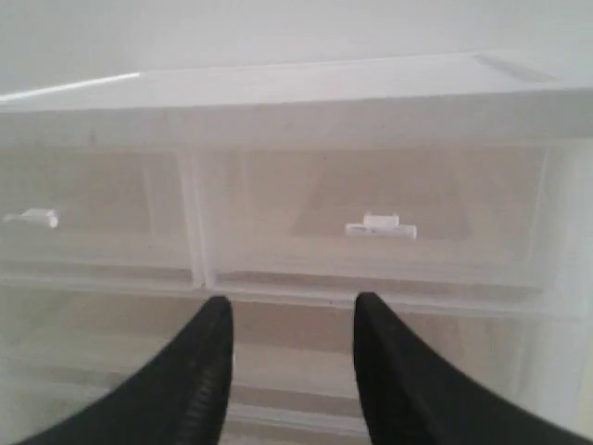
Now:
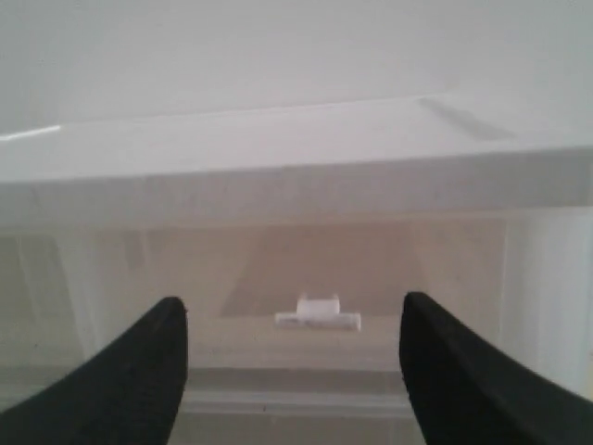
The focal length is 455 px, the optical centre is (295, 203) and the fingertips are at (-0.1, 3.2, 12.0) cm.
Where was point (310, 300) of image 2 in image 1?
[374, 215]
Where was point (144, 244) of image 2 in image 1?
[242, 164]
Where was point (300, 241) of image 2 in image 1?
[367, 167]
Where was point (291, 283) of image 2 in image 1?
[356, 202]
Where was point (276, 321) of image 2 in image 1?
[347, 229]
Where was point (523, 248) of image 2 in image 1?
[556, 173]
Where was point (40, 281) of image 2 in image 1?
[159, 193]
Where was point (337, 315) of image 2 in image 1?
[397, 227]
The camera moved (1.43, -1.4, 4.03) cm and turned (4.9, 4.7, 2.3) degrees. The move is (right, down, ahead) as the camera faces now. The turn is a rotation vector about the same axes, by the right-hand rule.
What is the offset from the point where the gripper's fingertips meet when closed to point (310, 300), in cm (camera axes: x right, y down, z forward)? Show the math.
Match in image 1: (374, 215)
Lens distortion: small
Corrected for the turn = (374, 215) rotated by (-4.9, -4.7, -2.3) degrees = (338, 251)
Shift in y = 251 − 300 = -49 px
Pixels from centre = 251 − 203 = 48 px
Depth = (focal length × move down − pixels from centre × move ahead) ÷ shift = (455 × (-1.4) − 48 × 4.03) ÷ (-49) = (-637 − 193.44) ÷ (-49) = -830.44 ÷ (-49) = 16.9 cm
Right of the camera = (x − centre x) × depth ÷ focal length = (310 − 295) × 16.9 ÷ 455 = 0.6 cm
Down from the camera = (y − centre y) × depth ÷ focal length = (300 − 203) × 16.9 ÷ 455 = 3.6 cm
Offset = (right, down, depth) − fingertips = (0.6, 3.6, 16.9) − (-0.1, 3.2, 12.0) = (0.7, 0.4, 4.9) cm
Between the fingers? no
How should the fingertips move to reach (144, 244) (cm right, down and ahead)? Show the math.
Match in image 1: (242, 164)
Lens distortion: small
Corrected for the turn = (242, 164) rotated by (-4.9, -4.7, -2.3) degrees = (203, 206)
Shift in x = 203 − 144 = 59 px
Pixels from centre = 203 − 295 = -92 px
Depth = (focal length × move right − pixels from centre × move ahead) ÷ shift = (455 × 1.43 − (-92) × 4.03) ÷ 59 = (650.65 − (-370.76)) ÷ 59 = 1021.41 ÷ 59 = 17.3 cm
Right of the camera = (x − centre x) × depth ÷ focal length = (144 − 295) × 17.3 ÷ 455 = -5.7 cm
Down from the camera = (y − centre y) × depth ÷ focal length = (244 − 203) × 17.3 ÷ 455 = 1.6 cm
Offset = (right, down, depth) − fingertips = (-5.7, 1.6, 17.3) − (-0.1, 3.2, 12.0) = (-5.6, -1.6, 5.3) cm
Between the fingers? no
